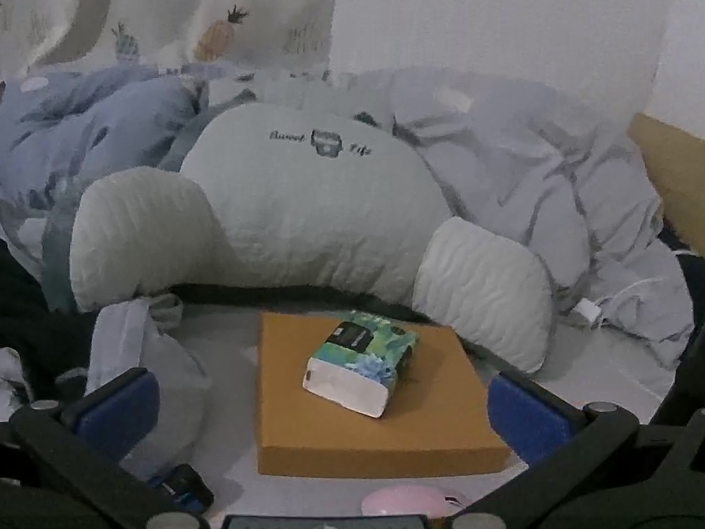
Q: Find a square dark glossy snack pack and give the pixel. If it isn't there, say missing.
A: missing
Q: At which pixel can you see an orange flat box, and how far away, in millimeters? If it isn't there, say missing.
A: [368, 423], 540 millimeters
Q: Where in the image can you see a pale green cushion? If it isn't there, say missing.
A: [313, 208]
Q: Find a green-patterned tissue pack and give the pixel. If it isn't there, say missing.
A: [361, 361]
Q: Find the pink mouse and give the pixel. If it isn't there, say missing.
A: [413, 502]
